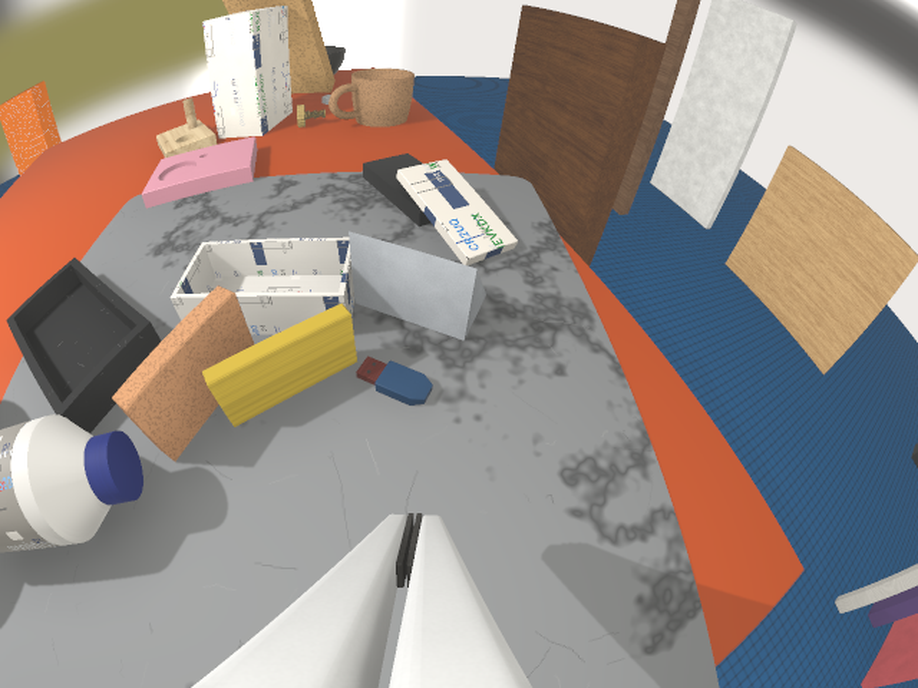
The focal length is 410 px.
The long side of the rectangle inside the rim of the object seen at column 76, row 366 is 13 cm.
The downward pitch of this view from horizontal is 49°.
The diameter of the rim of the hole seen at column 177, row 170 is 4 cm.
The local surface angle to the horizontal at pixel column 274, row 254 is 90°.
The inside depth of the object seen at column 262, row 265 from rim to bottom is 3 cm.
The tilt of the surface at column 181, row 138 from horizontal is 5°.
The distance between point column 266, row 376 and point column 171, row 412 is 5 cm.
